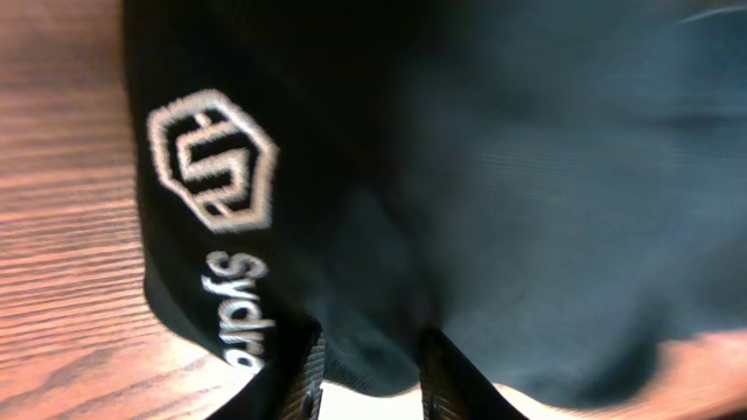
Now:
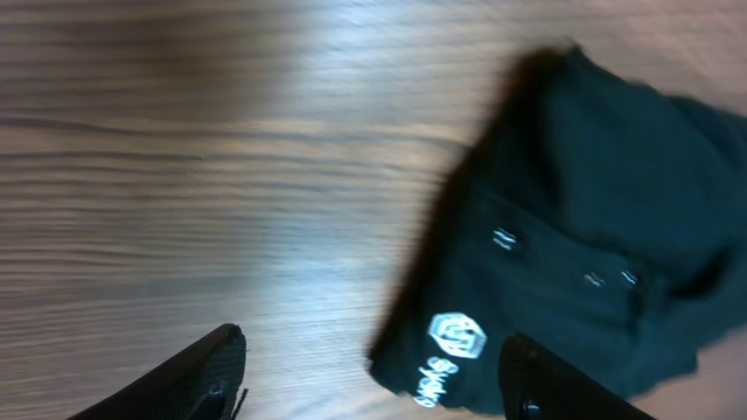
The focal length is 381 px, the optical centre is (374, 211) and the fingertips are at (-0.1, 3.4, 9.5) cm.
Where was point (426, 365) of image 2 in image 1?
[212, 272]
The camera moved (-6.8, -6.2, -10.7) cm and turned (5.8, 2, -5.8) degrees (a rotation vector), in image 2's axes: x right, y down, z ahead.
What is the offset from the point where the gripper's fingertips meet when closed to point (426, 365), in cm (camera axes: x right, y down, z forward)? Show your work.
Same point in image 1: (212, 272)
Lens distortion: small
With the camera's turn undone = (212, 272) rotated by (-5.8, -2, 5.8) degrees = (185, 295)
Parallax in x = 185 - 426 = -241 px
Pixels from centre = 185 - 374 = -189 px
Depth = (focal length * move right - pixels from centre * move ahead) / parallax = (381 * (-6.8) - (-189) * (-10.7)) / (-241) = (-2590.8 - 2022.3) / (-241) = -4613.1 / (-241) = 19.1 cm
Right of the camera = (x - centre x) * depth / focal length = (426 - 374) * 19.1 / 381 = 2.6 cm
Down from the camera = (y - centre y) * depth / focal length = (365 - 211) * 19.1 / 381 = 7.7 cm
From the fingertips = (right, down, depth) - fingertips = (2.6, 7.7, 19.1) - (-0.1, 3.4, 9.5) = (2.7, 4.3, 9.6) cm
Is that point where the fingertips would close? no
